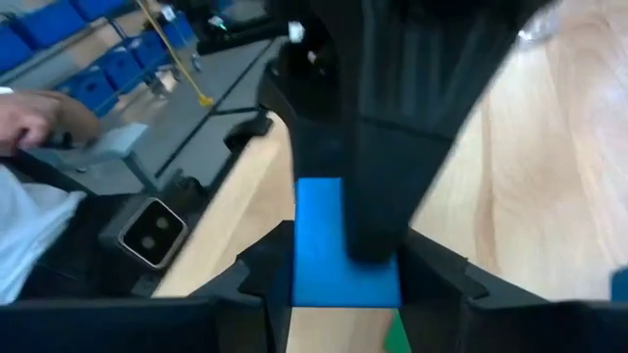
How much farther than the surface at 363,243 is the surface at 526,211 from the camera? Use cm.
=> 10.4
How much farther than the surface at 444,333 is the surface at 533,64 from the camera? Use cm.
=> 20.5
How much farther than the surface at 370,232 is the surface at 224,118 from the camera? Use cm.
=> 226.7
